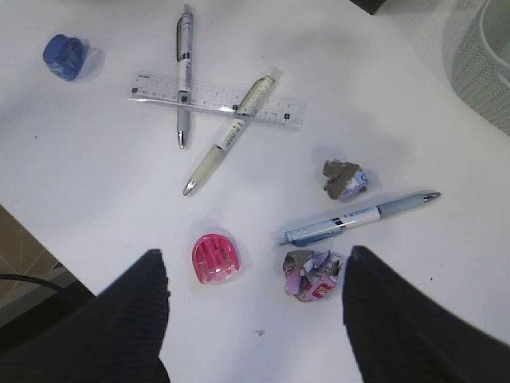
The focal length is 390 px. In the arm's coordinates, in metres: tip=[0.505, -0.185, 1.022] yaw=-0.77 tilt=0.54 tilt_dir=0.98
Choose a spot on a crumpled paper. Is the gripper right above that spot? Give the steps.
Crumpled paper: at (312, 274)
Spot straight below the gripper: (276, 232)
Error right in the picture ≈ 0.031 m
Error up in the picture ≈ -0.033 m
Picture right, in the arm's axes = (cos(yaw), sin(yaw)) = (cos(-0.77), sin(-0.77)) = (0.718, -0.696)
Picture up, in the arm's axes = (-sin(yaw), cos(yaw)) = (0.696, 0.718)
Move = error right × picture right + error up × picture up = 0.031 × (0.718, -0.696) + (-0.033) × (0.696, 0.718) = (-0.001, -0.045) m
Target = tip + move = (0.505, -0.185) + (-0.001, -0.045) = (0.504, -0.230) m
Distance to move = √((-0.001)² + (-0.045)²) = 0.045 m
Lined up (within 0.02 m)? 0.045 ≥ 0.02, so no
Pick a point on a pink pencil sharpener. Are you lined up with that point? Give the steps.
Pink pencil sharpener: at (216, 257)
Spot straight below the gripper: (276, 232)
Error right in the picture ≈ -0.051 m
Error up in the picture ≈ -0.020 m
Picture right, in the arm's axes = (cos(yaw), sin(yaw)) = (cos(-0.77), sin(-0.77)) = (0.718, -0.696)
Picture up, in the arm's axes = (-sin(yaw), cos(yaw)) = (0.696, 0.718)
Move = error right × picture right + error up × picture up = -0.051 × (0.718, -0.696) + (-0.020) × (0.696, 0.718) = (-0.051, 0.021) m
Target = tip + move = (0.505, -0.185) + (-0.051, 0.021) = (0.454, -0.164) m
Distance to move = √((-0.051)² + 0.021²) = 0.055 m
Lined up (within 0.02 m)? 0.055 ≥ 0.02, so no
